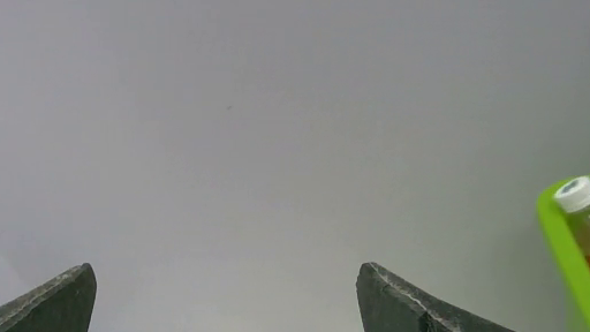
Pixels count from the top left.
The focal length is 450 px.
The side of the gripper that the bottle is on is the right.
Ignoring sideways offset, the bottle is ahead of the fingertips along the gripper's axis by 174 mm.
